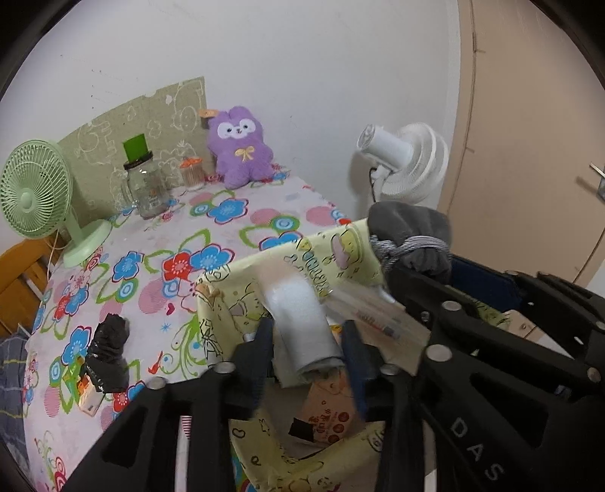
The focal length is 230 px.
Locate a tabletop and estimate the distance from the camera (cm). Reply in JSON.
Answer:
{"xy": [159, 242], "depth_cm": 36.7}

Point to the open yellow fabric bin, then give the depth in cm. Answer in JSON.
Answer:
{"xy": [223, 310], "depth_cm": 17.8}

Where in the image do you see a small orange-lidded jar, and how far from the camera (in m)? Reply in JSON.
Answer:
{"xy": [191, 174], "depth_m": 0.480}

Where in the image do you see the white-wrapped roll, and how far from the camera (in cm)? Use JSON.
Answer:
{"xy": [301, 322], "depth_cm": 11.2}

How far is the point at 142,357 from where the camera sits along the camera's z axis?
0.693 feet

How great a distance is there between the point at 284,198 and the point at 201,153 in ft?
0.99

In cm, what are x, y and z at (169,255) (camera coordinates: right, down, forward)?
(-22.3, -1.5, 33.9)

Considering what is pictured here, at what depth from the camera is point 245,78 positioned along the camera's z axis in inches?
17.63

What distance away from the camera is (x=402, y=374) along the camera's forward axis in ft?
0.22

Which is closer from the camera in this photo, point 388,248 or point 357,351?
point 357,351

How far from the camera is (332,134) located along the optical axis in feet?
2.19

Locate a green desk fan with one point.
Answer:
(36,193)

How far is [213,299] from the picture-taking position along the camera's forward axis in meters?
0.16

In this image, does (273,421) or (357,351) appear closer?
(357,351)

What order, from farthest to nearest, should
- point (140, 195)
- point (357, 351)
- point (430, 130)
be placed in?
point (430, 130), point (140, 195), point (357, 351)

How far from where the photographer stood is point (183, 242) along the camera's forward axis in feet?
1.19

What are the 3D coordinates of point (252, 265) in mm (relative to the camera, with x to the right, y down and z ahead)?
(-40, 0, 174)

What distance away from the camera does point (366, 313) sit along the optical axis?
0.19 meters

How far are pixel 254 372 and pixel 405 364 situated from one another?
14.0cm

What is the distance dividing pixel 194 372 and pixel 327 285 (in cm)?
16.6

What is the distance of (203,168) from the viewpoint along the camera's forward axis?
0.55 metres

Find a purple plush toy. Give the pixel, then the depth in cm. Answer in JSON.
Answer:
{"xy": [240, 148], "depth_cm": 45.9}

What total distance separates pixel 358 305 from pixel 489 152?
1.04 m
